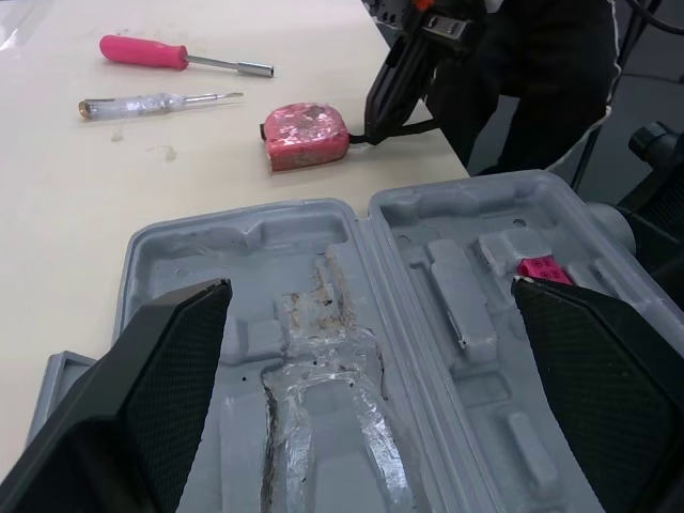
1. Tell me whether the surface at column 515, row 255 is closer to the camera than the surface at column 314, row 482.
no
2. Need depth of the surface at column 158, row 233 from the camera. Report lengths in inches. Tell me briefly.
The camera sees the surface at column 158, row 233 at a depth of 8.9 inches.
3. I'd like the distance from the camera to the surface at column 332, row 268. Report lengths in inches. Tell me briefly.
The camera is separated from the surface at column 332, row 268 by 8.4 inches.
